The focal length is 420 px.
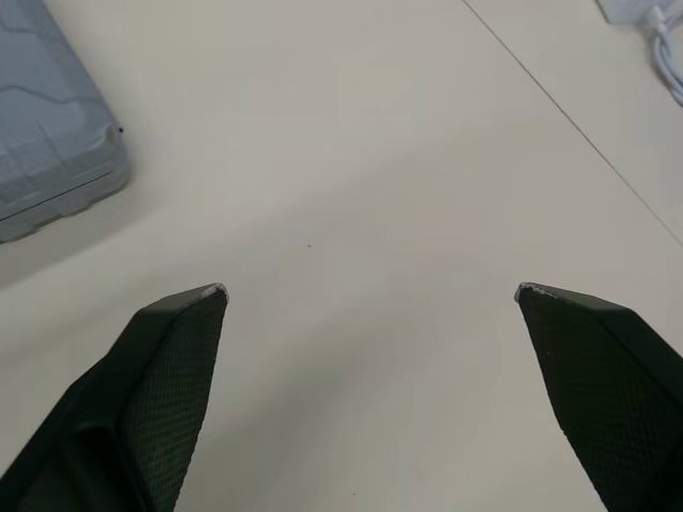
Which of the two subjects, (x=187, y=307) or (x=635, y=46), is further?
(x=635, y=46)

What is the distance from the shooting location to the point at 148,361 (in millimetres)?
62

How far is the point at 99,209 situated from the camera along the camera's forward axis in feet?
0.658

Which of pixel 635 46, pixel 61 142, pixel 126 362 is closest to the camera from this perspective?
pixel 126 362

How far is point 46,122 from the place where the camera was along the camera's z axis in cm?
19.0

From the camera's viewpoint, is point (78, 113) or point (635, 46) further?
point (635, 46)

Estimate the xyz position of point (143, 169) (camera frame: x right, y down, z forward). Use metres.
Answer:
(-0.101, -0.046, 0.211)

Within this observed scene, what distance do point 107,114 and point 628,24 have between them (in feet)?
1.334

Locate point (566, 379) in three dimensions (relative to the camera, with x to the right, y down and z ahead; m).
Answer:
(0.044, 0.024, 0.081)

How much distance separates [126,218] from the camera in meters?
0.202

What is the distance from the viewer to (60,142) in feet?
0.607

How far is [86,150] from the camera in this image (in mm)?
184

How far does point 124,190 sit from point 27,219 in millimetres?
42

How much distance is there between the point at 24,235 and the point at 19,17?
108 mm

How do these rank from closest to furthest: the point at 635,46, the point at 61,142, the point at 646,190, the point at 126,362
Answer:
the point at 126,362, the point at 61,142, the point at 646,190, the point at 635,46

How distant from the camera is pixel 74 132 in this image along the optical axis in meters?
0.189

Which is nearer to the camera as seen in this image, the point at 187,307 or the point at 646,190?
the point at 187,307

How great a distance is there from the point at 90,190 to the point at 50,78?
58 millimetres

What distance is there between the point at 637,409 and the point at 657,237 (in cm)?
27.5

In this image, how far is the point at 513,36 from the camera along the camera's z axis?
31.8 centimetres

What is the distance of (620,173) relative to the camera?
0.956 feet

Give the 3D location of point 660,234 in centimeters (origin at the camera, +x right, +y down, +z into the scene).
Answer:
(21.5, -1.7, 28.0)

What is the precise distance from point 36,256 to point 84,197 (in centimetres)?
3.4
